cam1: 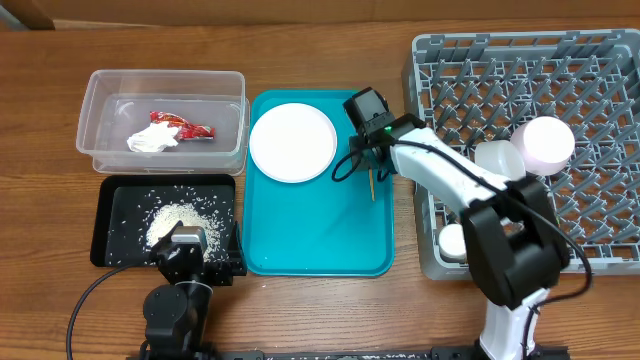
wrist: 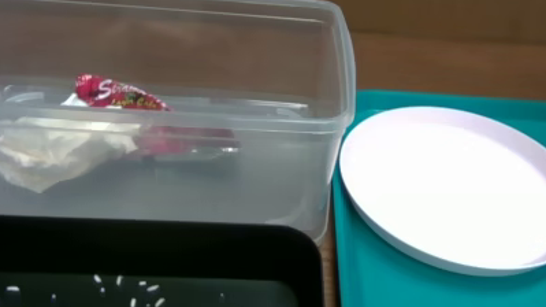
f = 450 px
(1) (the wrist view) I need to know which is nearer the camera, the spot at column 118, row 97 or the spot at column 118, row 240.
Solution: spot at column 118, row 240
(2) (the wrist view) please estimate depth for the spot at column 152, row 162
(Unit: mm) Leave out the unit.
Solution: 263
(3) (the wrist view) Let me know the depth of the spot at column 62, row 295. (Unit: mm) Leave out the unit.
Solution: 262
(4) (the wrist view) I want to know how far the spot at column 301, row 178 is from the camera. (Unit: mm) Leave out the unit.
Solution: 267
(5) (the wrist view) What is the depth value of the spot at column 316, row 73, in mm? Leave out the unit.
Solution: 401
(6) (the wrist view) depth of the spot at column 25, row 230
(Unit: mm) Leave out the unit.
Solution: 260
